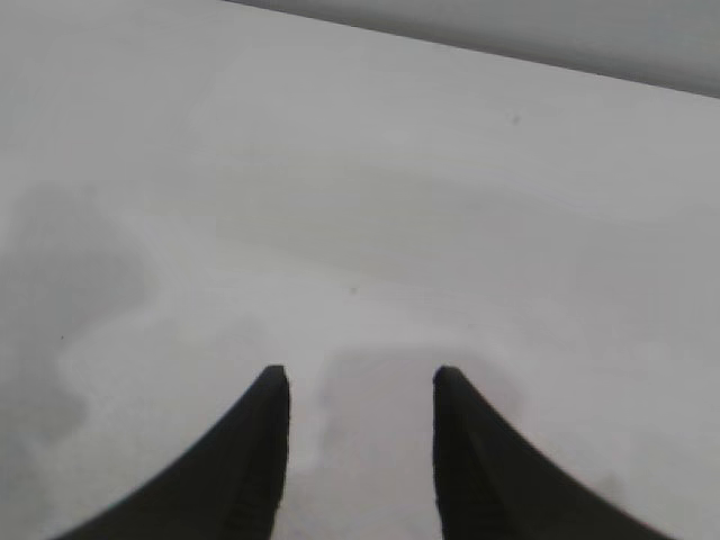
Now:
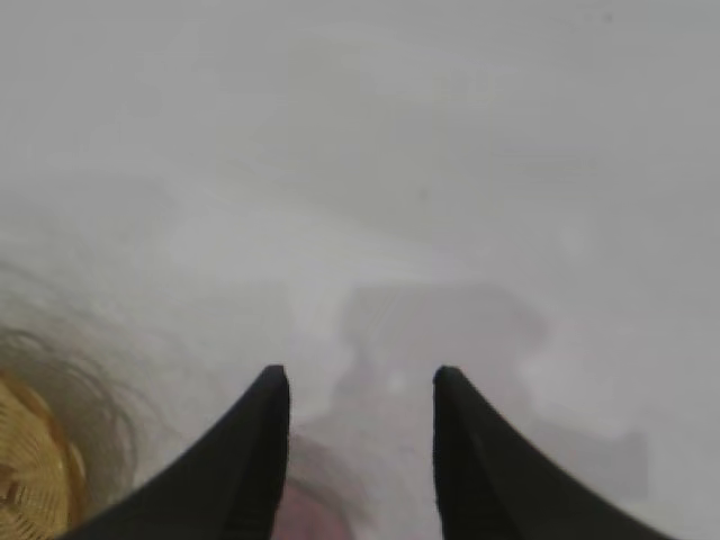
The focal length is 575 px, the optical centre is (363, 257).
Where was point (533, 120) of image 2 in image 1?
[455, 216]
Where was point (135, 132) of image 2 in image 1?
[81, 235]
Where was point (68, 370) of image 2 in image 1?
out of view
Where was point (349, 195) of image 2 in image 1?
[286, 290]
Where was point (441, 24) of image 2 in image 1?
[369, 131]
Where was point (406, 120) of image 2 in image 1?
[339, 219]
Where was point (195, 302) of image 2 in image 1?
[135, 401]
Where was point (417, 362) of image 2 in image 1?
[354, 454]
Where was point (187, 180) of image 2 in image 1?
[130, 281]
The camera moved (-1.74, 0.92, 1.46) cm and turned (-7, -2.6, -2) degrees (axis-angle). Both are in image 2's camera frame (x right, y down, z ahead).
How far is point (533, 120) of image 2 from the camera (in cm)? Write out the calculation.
In image 1: (455, 216)
Lens distortion: small
With the camera's turn undone = (455, 216) rotated by (7, 2.6, 2) degrees = (486, 148)
Parallax in x = 486 - 533 = -47 px
Pixels from centre = 486 - 363 = 123 px
Depth = (focal length · move right - pixels from centre · move ahead) / parallax = (575 · (-1.74) - 123 · 1.46) / (-47) = (-1000.5 - 179.58) / (-47) = -1180.08 / (-47) = 25.1 cm
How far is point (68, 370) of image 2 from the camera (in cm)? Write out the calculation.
In image 1: out of view, so can't triangulate
Depth by eye ≈ 26.0 cm
